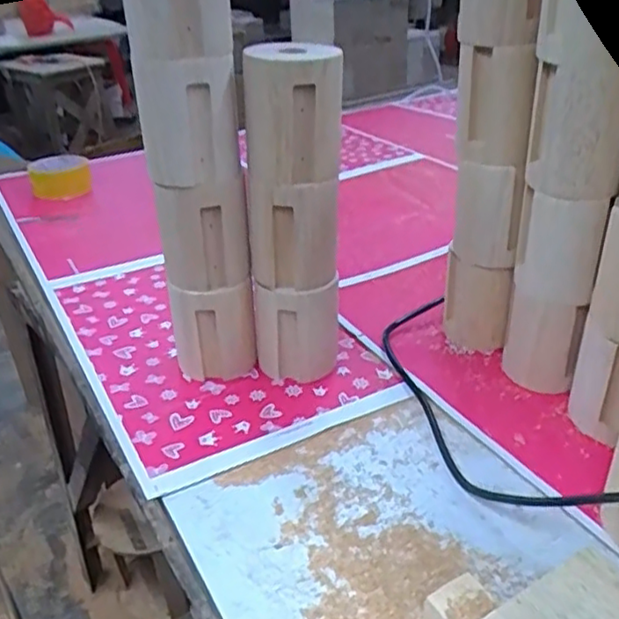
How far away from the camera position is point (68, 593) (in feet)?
4.03

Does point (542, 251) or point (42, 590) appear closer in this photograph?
point (542, 251)

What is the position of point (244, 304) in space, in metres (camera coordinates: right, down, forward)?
(-0.061, -0.005, 0.614)

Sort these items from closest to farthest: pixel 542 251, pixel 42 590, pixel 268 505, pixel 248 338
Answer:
pixel 268 505 < pixel 542 251 < pixel 248 338 < pixel 42 590

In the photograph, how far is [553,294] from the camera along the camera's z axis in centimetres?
57.1

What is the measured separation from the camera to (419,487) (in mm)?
522

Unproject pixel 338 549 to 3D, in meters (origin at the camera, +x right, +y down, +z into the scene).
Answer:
(0.020, 0.171, 0.466)

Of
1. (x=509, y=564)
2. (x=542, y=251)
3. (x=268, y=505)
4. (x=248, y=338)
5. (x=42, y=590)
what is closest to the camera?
(x=509, y=564)

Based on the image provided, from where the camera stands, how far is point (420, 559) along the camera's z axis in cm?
45.8

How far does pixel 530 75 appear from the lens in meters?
0.53

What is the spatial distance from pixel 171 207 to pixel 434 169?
0.70 metres

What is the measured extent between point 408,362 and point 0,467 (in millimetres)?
1254

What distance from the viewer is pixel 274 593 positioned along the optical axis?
1.433 ft

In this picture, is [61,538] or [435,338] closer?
[435,338]

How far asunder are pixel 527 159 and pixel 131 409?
16.42 inches

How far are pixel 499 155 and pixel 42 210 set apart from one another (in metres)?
0.83

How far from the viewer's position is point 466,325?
2.246 feet

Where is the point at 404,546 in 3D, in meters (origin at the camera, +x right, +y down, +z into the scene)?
(0.068, 0.169, 0.468)

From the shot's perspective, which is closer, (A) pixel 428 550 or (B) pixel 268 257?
(A) pixel 428 550

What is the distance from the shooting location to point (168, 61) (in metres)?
0.54

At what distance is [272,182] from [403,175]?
63.2 centimetres

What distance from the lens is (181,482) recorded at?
1.714ft

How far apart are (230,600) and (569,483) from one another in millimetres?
281
